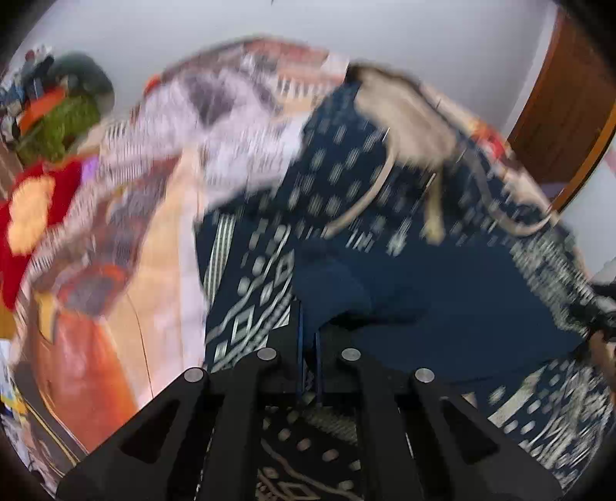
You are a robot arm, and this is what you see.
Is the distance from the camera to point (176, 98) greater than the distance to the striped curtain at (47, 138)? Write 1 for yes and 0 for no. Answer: I can't find the striped curtain in this picture.
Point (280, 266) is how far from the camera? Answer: 192 millimeters
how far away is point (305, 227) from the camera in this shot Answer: 207 millimeters
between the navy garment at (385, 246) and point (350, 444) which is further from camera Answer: The navy garment at (385, 246)
